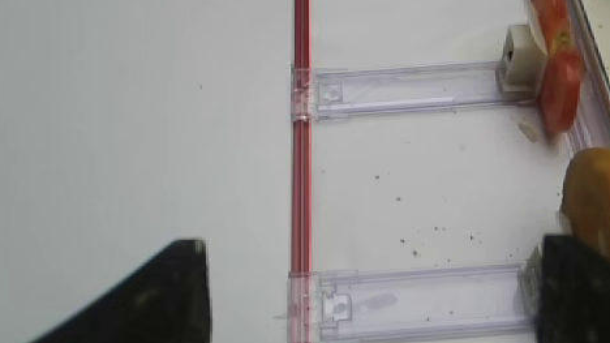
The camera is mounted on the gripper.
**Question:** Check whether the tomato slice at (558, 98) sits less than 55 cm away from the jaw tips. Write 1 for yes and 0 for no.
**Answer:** 1

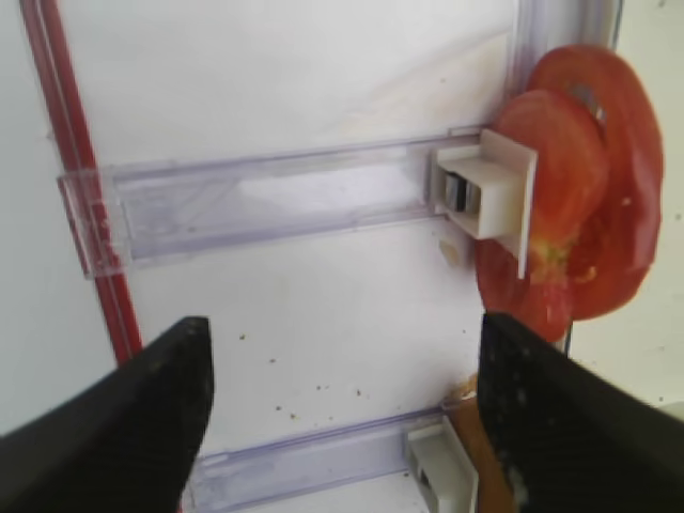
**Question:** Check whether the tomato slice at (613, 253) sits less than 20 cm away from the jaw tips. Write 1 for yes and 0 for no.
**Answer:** 1

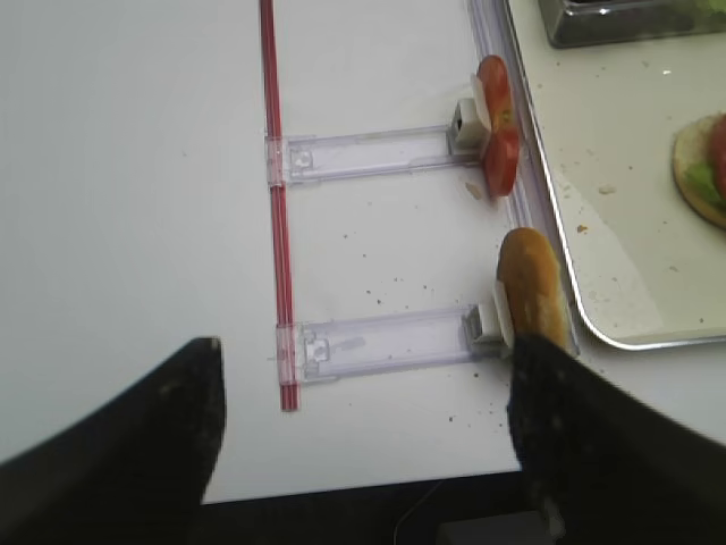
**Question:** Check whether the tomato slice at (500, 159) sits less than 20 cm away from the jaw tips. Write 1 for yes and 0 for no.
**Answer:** 0

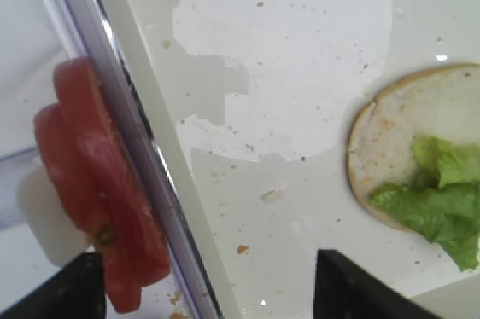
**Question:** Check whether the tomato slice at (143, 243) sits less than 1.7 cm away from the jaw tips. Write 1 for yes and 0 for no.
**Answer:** 0

